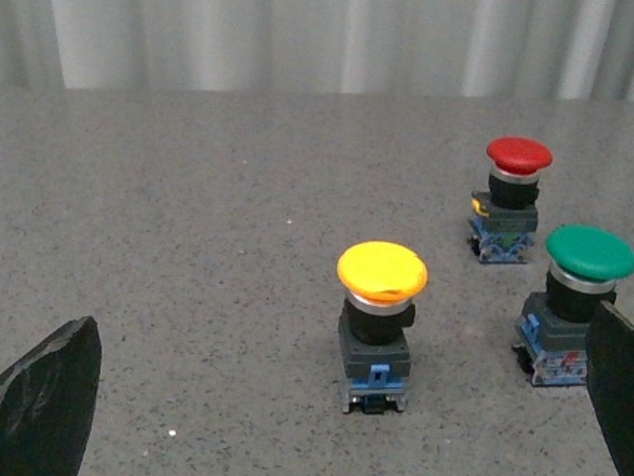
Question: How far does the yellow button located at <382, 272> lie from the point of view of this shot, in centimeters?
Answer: 25.5 centimeters

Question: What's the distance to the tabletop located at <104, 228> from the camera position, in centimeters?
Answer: 41.1 centimeters

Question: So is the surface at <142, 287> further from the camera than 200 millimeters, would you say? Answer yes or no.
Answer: Yes

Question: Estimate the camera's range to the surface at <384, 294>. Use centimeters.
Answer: 24.7 centimeters

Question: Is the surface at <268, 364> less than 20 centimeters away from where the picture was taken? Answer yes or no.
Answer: No

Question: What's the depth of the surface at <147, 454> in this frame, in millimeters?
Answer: 256 millimeters

